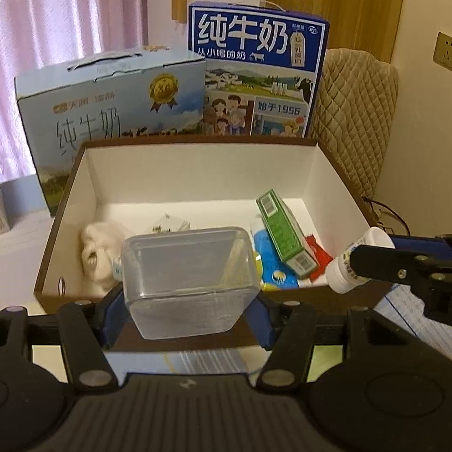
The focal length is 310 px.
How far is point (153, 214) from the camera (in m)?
0.48
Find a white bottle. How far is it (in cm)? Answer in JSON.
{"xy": [342, 275], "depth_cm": 18.9}
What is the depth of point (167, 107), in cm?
45.3
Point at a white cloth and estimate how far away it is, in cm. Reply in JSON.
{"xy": [99, 246], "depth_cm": 35.7}
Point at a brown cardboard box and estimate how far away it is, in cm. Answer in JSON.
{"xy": [182, 345], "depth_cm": 31.0}
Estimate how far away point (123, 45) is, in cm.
120.3
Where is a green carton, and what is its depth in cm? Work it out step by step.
Position in the image: (284, 235)
Endpoints: (272, 242), (300, 227)
Span in the image = sqrt((300 - 272)^2 + (242 - 227)^2) = 32 px
Physical span: about 3.9 cm
Distance from the camera = focal length * physical span / span in the image = 310 * 3.9 / 32 = 37.8 cm
